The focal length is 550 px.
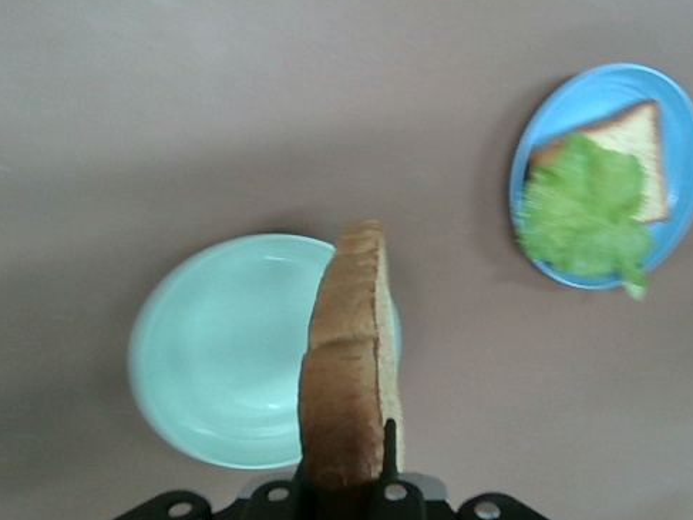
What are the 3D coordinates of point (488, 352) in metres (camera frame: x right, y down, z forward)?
(0.135, 0.087, 0.516)

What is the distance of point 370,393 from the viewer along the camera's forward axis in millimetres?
124

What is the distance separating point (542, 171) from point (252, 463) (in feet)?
1.115

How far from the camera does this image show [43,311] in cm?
41.1

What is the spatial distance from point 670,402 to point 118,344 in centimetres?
56.7

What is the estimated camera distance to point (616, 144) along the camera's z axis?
459mm

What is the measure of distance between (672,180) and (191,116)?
0.432 metres

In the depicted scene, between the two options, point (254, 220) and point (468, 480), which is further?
point (468, 480)

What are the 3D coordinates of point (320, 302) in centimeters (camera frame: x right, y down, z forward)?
(-0.7, 1.2, 15.6)

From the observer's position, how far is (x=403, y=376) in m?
0.498

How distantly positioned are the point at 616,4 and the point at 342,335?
0.452 metres

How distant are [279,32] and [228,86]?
0.053 metres

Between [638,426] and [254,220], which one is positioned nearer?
[254,220]

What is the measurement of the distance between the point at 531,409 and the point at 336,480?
0.477 m

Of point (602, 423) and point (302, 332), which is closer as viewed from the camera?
point (302, 332)

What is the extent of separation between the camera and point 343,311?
15.0 cm

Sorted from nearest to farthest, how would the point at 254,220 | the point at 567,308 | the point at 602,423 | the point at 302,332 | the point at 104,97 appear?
the point at 104,97 → the point at 254,220 → the point at 302,332 → the point at 567,308 → the point at 602,423

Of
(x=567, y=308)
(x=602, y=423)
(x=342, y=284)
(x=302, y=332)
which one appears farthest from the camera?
(x=602, y=423)

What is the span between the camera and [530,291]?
19.99 inches

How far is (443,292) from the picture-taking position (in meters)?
0.485

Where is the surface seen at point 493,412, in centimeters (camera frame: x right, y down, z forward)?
(14.4, 14.9, 53.6)

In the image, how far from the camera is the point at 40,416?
1.419 ft

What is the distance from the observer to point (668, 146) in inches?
19.26
